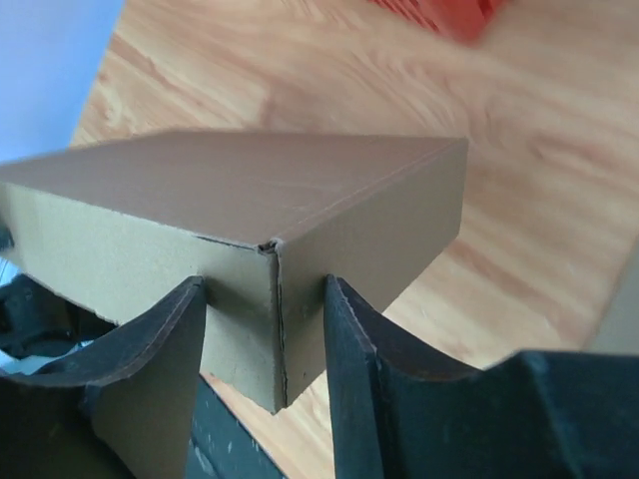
| fingertips to the cardboard located at (257, 210) (cm) | 3.0 |
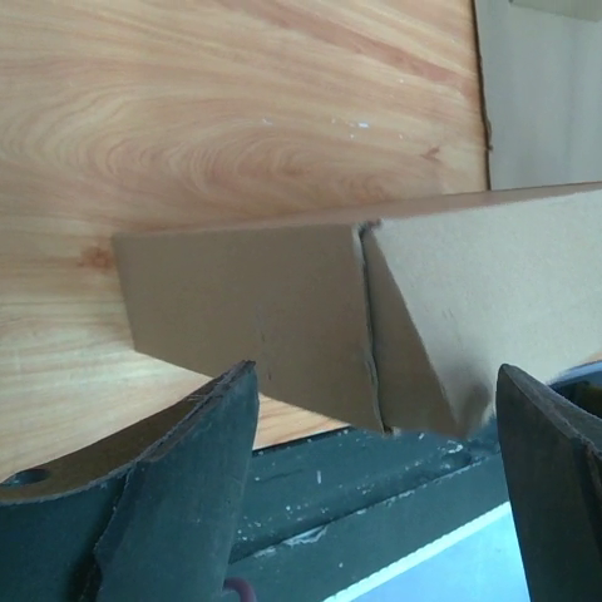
| fingertips to the cardboard located at (380, 300) (cm) | 2.1 |
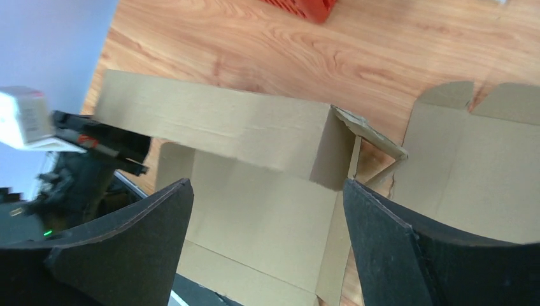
| fingertips to the paper box located at (265, 149) (cm) | 7.5 |
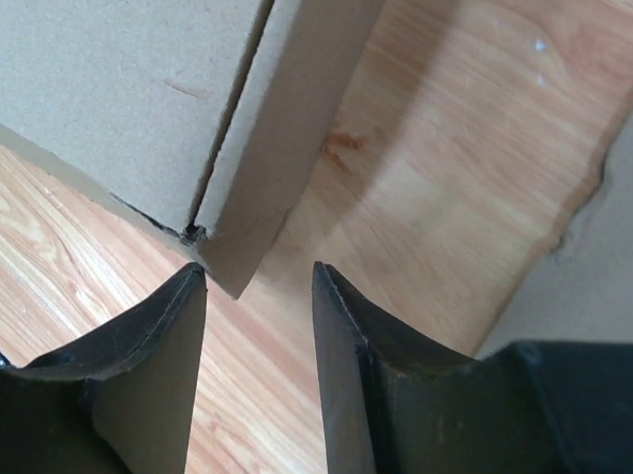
| fingertips to the cardboard located at (153, 76) (cm) | 7.2 |
